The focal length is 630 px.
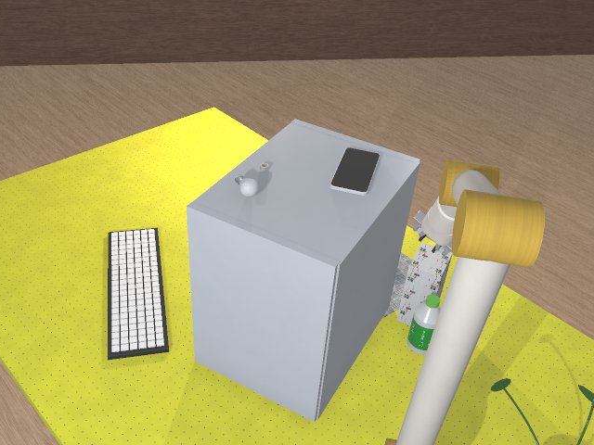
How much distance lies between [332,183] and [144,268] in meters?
0.618

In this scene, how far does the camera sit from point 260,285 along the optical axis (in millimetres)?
1125

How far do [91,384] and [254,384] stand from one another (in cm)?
33.9

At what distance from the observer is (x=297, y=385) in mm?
1228

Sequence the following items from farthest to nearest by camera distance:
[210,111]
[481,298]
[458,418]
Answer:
[210,111], [458,418], [481,298]

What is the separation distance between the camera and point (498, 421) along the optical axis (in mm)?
1295

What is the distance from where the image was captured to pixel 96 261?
5.252 feet

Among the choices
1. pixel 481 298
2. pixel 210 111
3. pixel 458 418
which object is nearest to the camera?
pixel 481 298

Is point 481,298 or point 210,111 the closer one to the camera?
point 481,298

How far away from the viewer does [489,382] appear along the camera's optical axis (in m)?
1.374

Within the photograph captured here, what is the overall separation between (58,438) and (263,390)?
40.5 centimetres

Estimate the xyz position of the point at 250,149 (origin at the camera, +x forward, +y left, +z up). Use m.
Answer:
(2.083, 0.155, 0.242)

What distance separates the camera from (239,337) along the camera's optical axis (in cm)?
124.0

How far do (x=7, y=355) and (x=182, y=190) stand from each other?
2.316ft

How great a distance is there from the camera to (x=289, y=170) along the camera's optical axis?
48.38 inches

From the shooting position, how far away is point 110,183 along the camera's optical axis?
1.880 m

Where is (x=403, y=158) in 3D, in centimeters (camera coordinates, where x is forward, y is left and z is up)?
(129.2, -21.9, 13.3)

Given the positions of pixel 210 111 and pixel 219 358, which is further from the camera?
pixel 210 111

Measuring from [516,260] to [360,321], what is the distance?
27.76 inches

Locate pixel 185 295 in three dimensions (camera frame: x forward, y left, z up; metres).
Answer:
(1.527, 0.272, -0.177)

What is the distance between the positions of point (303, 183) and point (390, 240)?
0.755ft

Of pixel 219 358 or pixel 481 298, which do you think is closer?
pixel 481 298

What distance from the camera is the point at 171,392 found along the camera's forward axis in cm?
130.0
